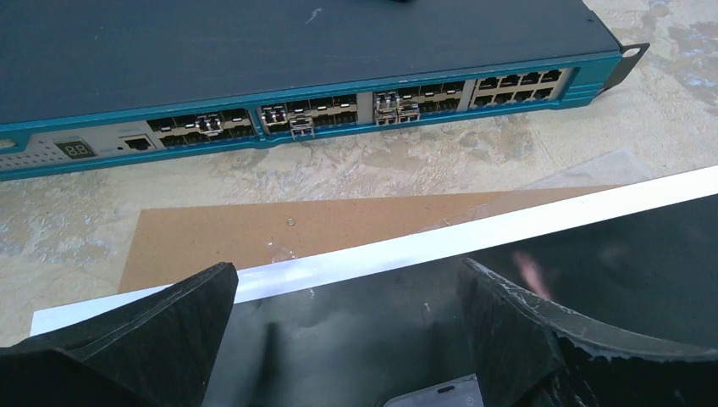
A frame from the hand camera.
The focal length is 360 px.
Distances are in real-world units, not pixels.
The Euclidean distance from the spot at pixel (203,292) to the spot at pixel (639,201) measures 235 millimeters.
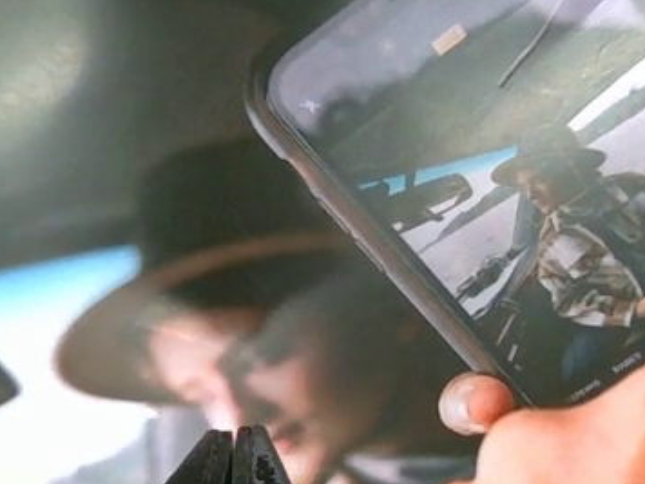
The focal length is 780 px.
The Euclidean distance from the spot at pixel (53,477) to the spot at pixel (611,147) measures 143 millimeters.
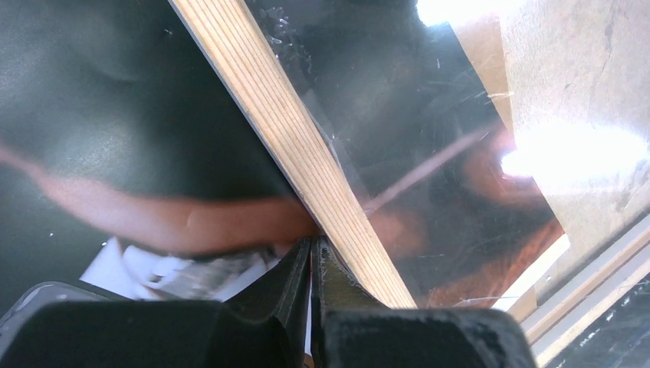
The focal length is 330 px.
The Euclidean distance from the spot at pixel (402,343) to the spot at pixel (372,18) measures 124 millimeters.
